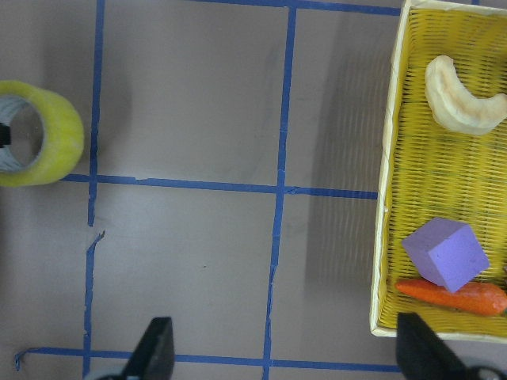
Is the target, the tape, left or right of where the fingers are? Left
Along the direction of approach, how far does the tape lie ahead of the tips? Approx. 23.7 cm
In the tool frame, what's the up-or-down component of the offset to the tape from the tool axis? Up 7.5 cm
